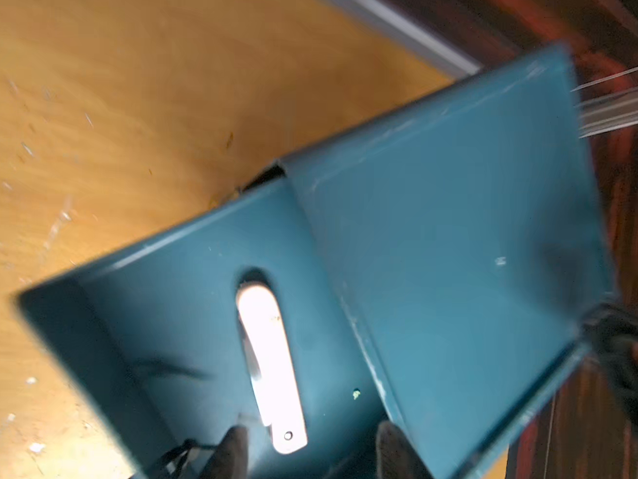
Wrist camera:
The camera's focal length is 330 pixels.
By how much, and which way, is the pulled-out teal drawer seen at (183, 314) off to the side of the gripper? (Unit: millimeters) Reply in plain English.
Taken left-right from the claw, the pulled-out teal drawer seen at (183, 314) is located 65 mm to the left.
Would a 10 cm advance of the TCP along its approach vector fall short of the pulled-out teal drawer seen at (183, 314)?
No
